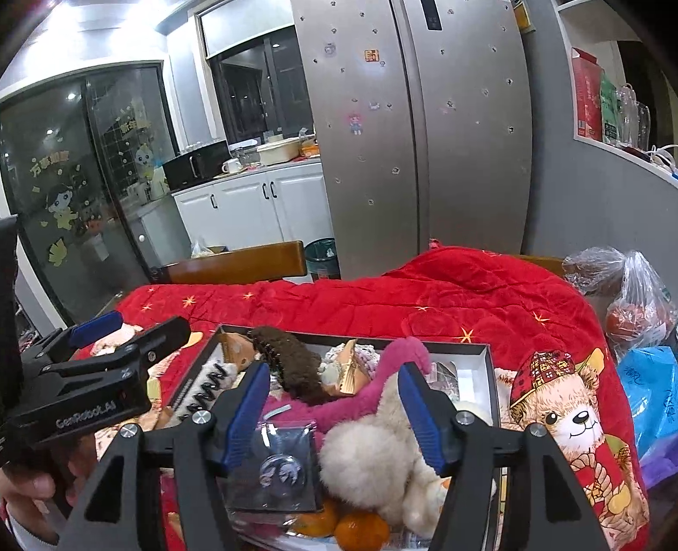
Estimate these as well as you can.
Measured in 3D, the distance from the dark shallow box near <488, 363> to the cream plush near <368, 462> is 15.8 cm.
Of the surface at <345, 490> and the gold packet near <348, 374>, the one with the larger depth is the gold packet near <348, 374>.
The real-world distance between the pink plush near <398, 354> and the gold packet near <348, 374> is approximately 4.1 cm.
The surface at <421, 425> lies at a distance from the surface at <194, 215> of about 211.2 cm.
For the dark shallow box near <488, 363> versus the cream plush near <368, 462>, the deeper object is the dark shallow box.
